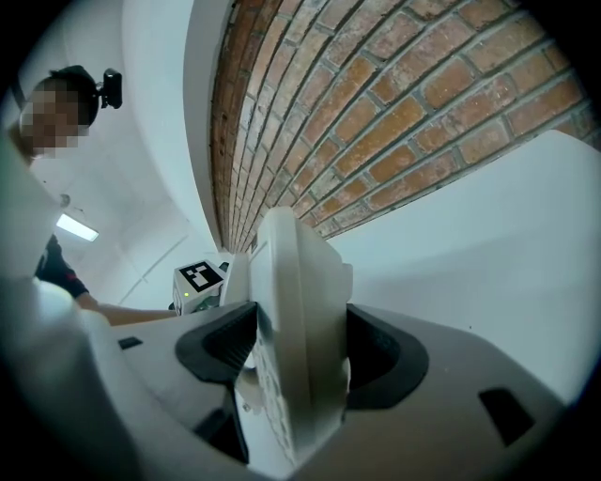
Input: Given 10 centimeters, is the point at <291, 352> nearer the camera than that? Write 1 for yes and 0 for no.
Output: 1
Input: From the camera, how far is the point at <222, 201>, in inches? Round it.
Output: 39 inches.
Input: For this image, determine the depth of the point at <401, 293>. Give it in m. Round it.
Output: 0.18 meters.
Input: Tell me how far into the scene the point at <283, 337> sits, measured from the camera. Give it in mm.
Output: 62 millimeters.
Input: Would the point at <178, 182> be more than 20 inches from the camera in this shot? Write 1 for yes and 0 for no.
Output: 1
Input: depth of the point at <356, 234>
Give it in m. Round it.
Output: 0.39 meters.
